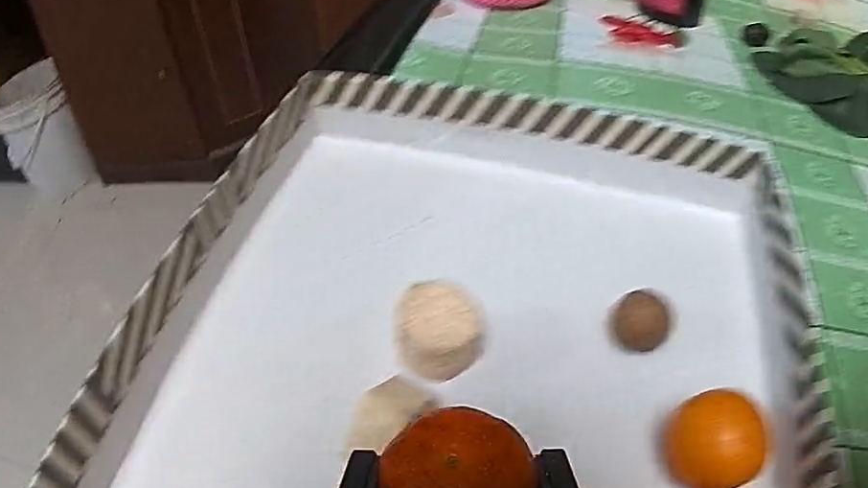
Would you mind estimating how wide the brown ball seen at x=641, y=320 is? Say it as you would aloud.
One inch.
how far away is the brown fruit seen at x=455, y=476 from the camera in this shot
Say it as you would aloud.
Four inches.
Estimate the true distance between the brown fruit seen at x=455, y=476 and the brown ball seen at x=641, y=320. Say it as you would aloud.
Five inches.
